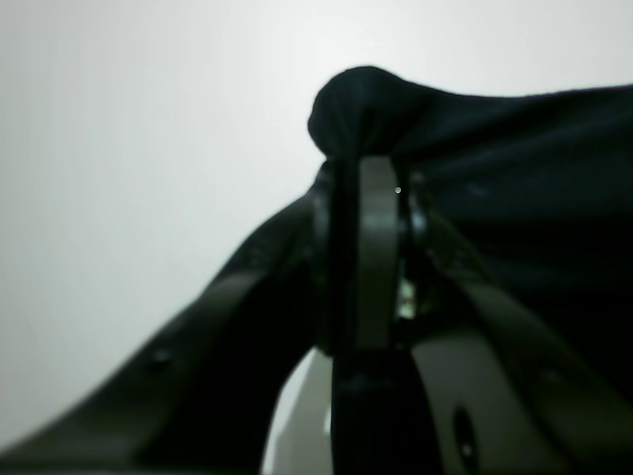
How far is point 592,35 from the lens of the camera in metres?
0.170

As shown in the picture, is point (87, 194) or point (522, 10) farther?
point (87, 194)

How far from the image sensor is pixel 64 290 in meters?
0.245

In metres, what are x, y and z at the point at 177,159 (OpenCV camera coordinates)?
(-0.071, -0.041, 0.236)

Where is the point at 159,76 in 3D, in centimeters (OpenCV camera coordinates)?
(-8.6, -9.0, 25.3)

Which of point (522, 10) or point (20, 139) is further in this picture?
point (20, 139)

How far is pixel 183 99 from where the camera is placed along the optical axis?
0.244 meters

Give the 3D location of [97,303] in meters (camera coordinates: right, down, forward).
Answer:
(-0.109, 0.033, 0.235)

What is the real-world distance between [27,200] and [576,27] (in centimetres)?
29.8

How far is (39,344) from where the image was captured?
0.797ft

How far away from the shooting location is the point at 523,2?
0.603ft

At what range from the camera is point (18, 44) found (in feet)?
0.981

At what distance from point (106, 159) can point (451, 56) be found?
0.622ft

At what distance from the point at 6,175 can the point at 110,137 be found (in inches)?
2.99

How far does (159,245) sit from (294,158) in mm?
82

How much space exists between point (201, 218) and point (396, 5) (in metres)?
0.141

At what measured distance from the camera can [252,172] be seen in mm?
218

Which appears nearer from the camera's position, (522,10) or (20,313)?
(522,10)

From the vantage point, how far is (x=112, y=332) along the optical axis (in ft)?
0.746

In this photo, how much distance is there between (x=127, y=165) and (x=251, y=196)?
0.263ft

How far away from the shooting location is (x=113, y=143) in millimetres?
254
